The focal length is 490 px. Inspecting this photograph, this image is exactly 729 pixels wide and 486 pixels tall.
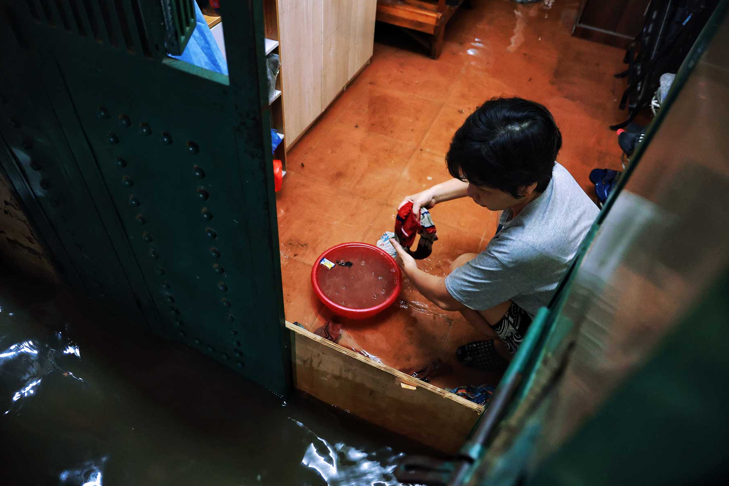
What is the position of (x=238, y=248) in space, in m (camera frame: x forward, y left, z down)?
(1.31, 0.34, 0.02)

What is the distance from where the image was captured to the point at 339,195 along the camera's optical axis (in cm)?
278

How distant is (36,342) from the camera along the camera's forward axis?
1972mm

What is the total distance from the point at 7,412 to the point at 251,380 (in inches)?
34.1

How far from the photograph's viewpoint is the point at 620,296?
0.41 m

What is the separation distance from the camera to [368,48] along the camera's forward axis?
11.4ft

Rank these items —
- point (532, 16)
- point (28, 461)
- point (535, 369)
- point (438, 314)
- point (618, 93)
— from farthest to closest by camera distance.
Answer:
point (532, 16) > point (618, 93) > point (438, 314) > point (28, 461) > point (535, 369)

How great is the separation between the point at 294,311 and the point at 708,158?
2.03 meters

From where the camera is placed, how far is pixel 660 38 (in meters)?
3.24

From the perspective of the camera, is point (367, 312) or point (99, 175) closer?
point (99, 175)

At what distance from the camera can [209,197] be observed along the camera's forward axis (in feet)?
4.01

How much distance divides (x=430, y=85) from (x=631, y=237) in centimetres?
333

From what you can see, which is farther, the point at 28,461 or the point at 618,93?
the point at 618,93

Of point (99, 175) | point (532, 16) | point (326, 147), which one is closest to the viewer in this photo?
point (99, 175)

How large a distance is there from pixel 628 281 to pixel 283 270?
2.09 metres

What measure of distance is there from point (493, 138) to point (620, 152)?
217 cm

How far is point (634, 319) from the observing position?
348 mm

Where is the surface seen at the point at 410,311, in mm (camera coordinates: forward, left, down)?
(2305, -216, 318)

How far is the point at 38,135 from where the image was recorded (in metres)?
1.39

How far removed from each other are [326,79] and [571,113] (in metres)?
1.74

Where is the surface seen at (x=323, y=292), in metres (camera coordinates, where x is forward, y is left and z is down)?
(2.26, 0.19, 0.23)

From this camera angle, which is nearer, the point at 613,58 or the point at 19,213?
the point at 19,213

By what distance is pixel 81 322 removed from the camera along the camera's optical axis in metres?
2.05
